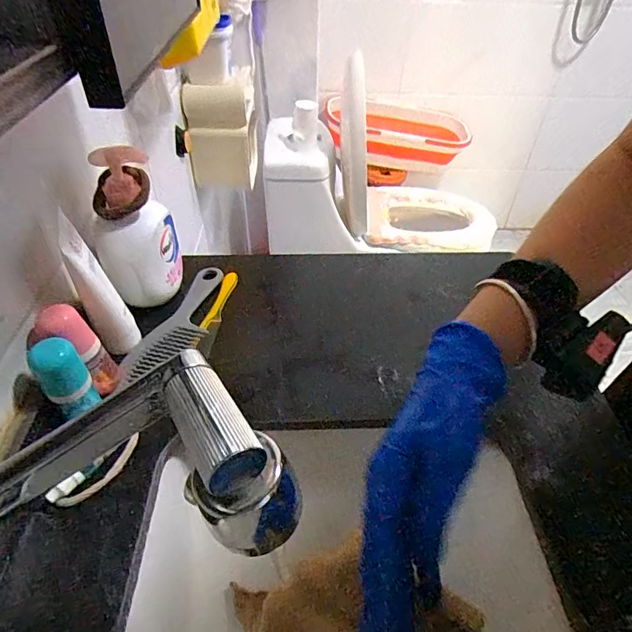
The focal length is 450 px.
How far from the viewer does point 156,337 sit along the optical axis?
1.547 feet

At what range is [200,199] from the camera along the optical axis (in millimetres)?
963

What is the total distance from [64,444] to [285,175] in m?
1.019

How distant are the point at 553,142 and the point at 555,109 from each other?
0.462 ft

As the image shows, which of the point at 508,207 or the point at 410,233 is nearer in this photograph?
the point at 410,233

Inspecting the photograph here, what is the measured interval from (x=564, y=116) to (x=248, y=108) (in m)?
1.447

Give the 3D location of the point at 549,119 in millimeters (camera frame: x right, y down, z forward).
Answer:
(915, -769, 1748)

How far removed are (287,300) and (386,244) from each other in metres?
0.765

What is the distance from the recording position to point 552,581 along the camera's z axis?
33.5 cm

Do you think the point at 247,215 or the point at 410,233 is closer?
the point at 247,215

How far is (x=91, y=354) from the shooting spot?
1.281 feet

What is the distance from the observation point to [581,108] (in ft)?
5.716

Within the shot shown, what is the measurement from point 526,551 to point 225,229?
0.930 meters

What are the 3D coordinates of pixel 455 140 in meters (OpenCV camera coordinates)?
(0.520, -0.651, 1.660)

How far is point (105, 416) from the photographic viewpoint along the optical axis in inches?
8.15

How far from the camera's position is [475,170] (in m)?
1.823

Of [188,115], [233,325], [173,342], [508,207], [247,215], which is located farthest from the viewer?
[508,207]

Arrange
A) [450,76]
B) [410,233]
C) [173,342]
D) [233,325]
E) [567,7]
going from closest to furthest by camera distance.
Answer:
1. [173,342]
2. [233,325]
3. [410,233]
4. [567,7]
5. [450,76]

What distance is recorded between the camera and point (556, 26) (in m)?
1.557

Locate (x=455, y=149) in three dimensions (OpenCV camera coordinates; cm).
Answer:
(52.9, -63.0, 169.2)

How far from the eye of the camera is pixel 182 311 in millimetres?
502

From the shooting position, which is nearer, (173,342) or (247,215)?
(173,342)

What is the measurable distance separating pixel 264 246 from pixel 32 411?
927 mm
